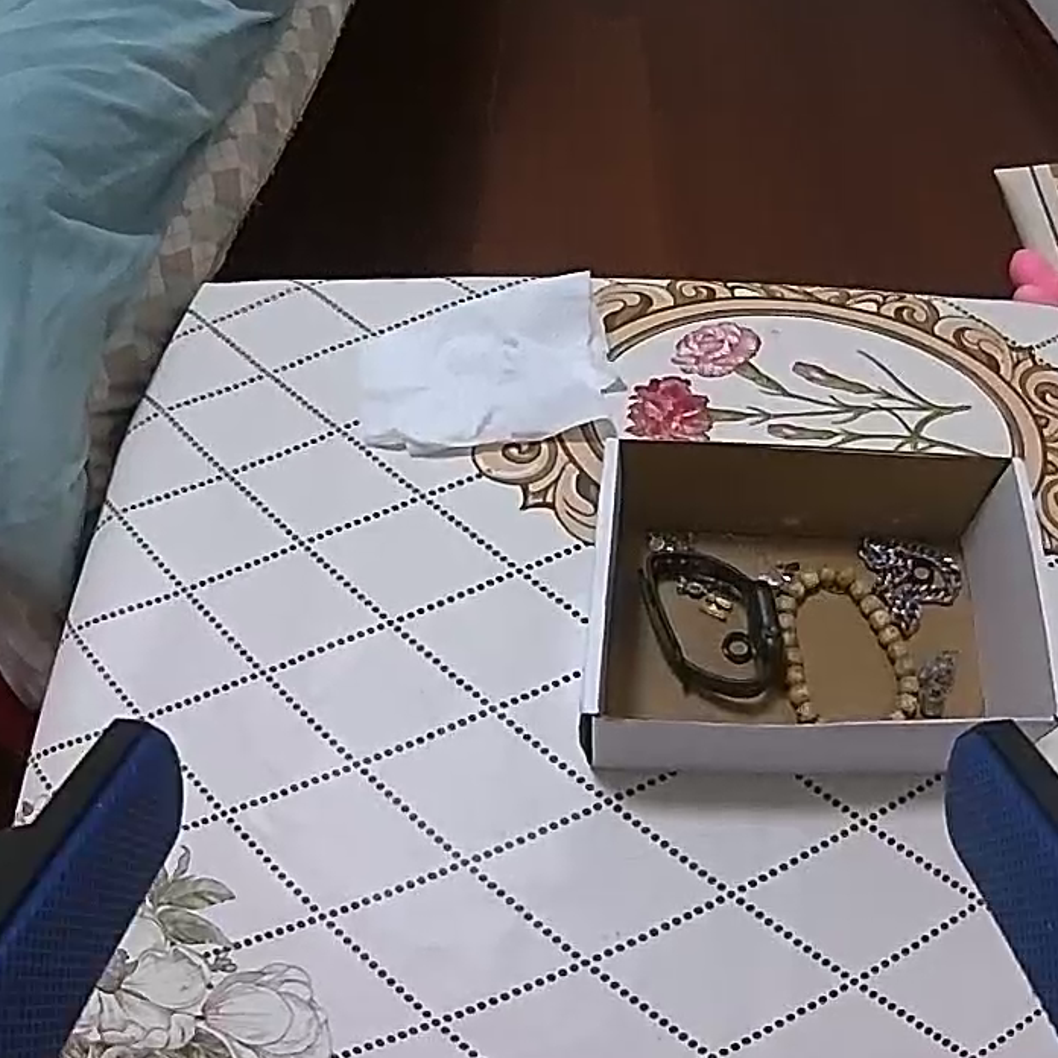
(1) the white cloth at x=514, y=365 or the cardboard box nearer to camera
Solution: cardboard box
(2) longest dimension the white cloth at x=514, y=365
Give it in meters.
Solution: 0.136
